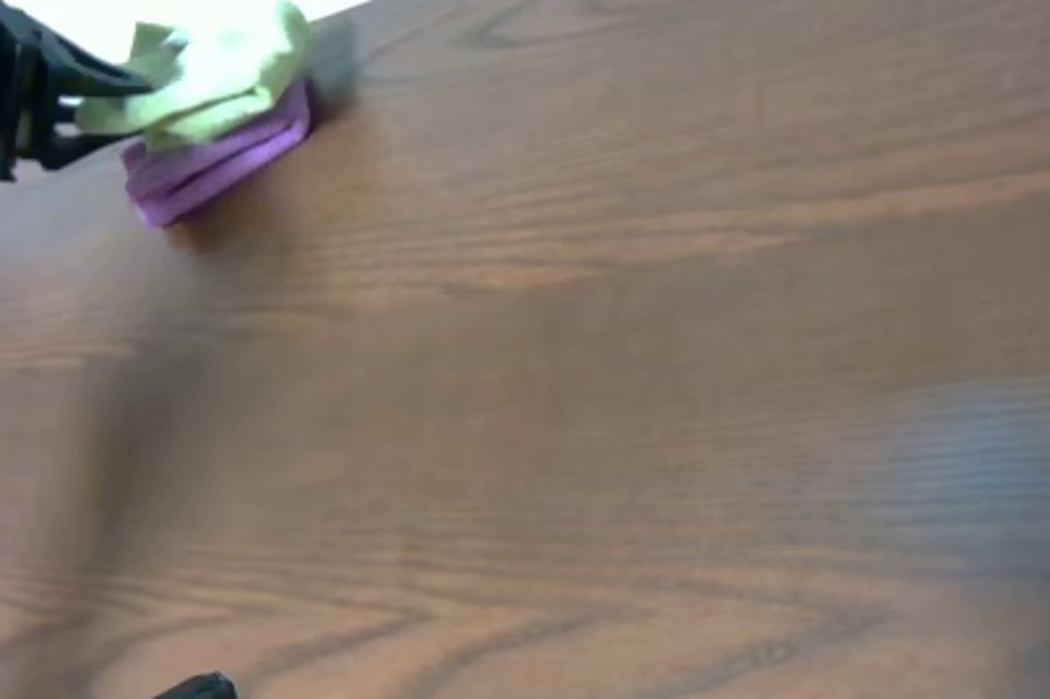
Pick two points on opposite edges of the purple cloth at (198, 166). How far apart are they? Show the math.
True size ≈ 14.3 cm
Endpoints: (128, 194), (310, 122)
Apparent size = √((310 − 128)² + (194 − 122)²) = 196 px
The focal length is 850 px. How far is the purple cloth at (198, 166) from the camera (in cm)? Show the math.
Depth = focal length × true size ÷ apparent size = 850 × 14.3 ÷ 196 = 62.0 cm
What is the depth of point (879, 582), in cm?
30.2
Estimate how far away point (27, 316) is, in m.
0.653
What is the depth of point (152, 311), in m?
0.585
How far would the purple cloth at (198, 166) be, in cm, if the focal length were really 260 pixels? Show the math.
Depth = focal length × true size ÷ apparent size = 260 × 14.3 ÷ 196 = 19.0 cm
